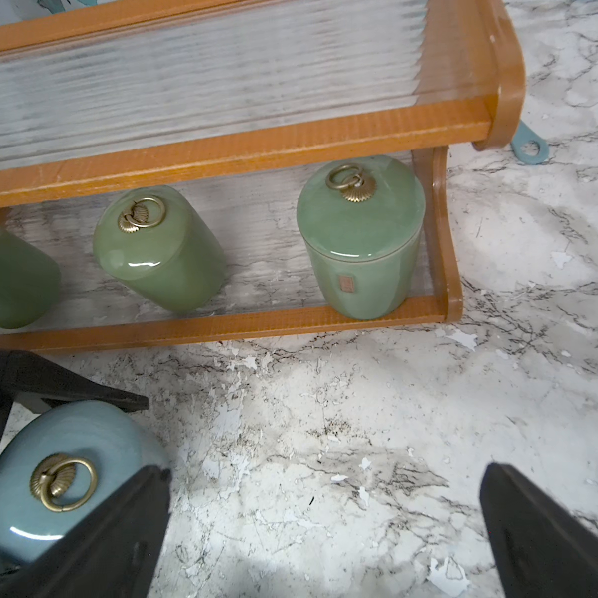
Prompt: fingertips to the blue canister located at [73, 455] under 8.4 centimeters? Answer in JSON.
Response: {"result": false}

